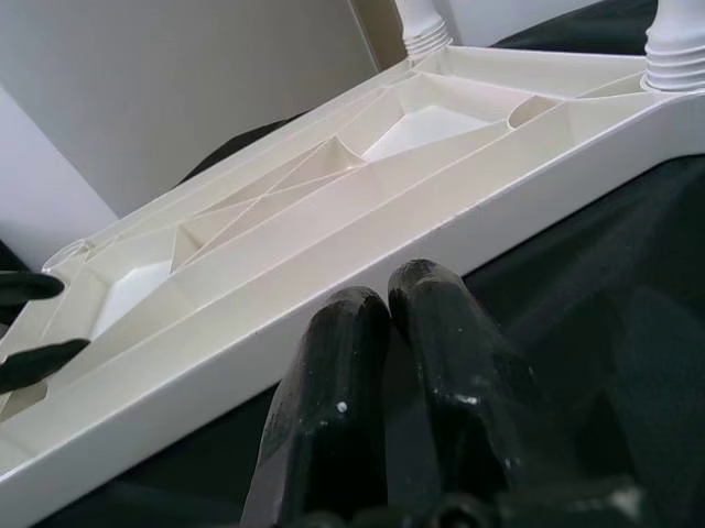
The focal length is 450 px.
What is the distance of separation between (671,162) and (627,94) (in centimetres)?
3.7

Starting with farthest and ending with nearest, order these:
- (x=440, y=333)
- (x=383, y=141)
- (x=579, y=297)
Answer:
(x=383, y=141) → (x=579, y=297) → (x=440, y=333)

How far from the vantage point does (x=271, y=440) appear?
6.2 centimetres

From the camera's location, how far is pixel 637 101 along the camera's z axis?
19.0cm

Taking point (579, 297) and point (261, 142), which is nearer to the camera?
point (579, 297)

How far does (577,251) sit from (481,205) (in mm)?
43

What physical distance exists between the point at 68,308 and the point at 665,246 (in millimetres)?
352

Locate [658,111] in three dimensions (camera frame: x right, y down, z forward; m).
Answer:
(0.123, -0.060, 0.180)

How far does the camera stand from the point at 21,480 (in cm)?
17.2

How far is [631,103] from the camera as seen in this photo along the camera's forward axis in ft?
0.630

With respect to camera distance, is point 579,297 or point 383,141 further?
point 383,141

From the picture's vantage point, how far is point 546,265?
17.8 centimetres

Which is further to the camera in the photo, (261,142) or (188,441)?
(261,142)

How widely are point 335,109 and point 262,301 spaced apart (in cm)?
27.7

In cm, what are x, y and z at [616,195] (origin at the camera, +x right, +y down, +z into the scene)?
(11.5, -2.8, 19.4)

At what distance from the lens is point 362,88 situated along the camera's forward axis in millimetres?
439

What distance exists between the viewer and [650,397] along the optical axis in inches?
4.85

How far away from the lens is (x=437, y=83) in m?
0.403

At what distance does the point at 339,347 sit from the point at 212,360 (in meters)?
0.116

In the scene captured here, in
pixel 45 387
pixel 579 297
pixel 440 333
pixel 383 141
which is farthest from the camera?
pixel 383 141

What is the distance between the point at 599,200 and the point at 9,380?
0.284 meters

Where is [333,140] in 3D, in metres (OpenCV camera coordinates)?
(-0.016, -0.095, 0.353)

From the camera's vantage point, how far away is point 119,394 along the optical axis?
0.621 feet
